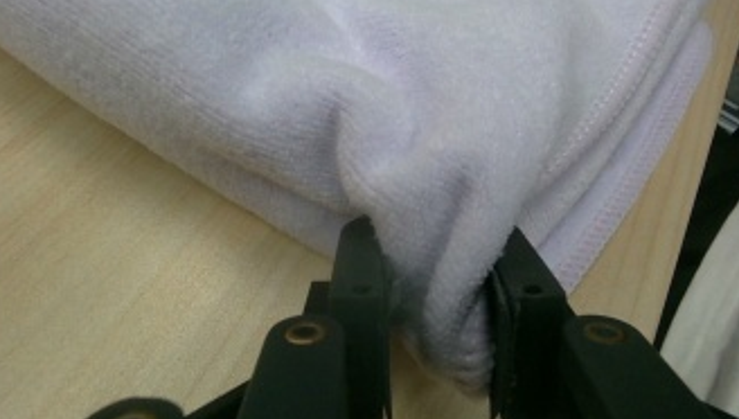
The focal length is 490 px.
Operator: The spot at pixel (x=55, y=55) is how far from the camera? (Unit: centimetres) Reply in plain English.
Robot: From the lens, the spot at pixel (x=55, y=55) is about 9.9cm away.
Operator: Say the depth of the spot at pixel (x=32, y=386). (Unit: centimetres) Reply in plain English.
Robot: The depth of the spot at pixel (x=32, y=386) is 9.5cm.
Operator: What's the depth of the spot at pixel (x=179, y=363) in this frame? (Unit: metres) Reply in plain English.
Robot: In camera coordinates, the spot at pixel (x=179, y=363) has a depth of 0.103m.
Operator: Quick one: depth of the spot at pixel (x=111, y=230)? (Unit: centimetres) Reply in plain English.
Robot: Measured from the camera, the spot at pixel (x=111, y=230) is 11.4cm away.
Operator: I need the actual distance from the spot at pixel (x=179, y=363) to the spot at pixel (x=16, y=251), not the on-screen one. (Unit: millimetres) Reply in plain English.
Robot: Taking depth into account, the spot at pixel (x=179, y=363) and the spot at pixel (x=16, y=251) are 43mm apart.
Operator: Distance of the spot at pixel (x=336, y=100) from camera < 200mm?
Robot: yes
